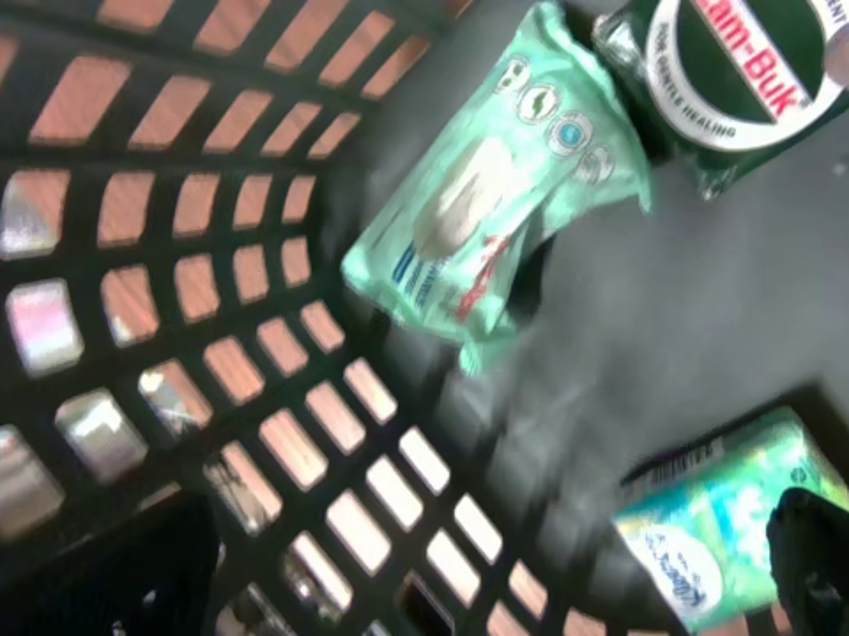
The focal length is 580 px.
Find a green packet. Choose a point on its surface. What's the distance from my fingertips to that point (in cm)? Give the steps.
Where the fingertips would meet: at (481, 522), depth ≈ 9.5 cm
Green packet: at (536, 158), depth ≈ 16.8 cm
Ahead = object depth − fingertip depth = 16.8 − 9.5 = 7.3 cm
Right of the fingertips ≈ 1.6 cm
Down from the fingertips ≈ -8.1 cm
Total distance = √(ahead² + right² + down²) = √(7.3² + 1.6² + (-8.1)²) = 11.0 cm
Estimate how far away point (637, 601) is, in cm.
23.6
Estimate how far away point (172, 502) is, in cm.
8.8
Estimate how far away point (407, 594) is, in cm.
19.1
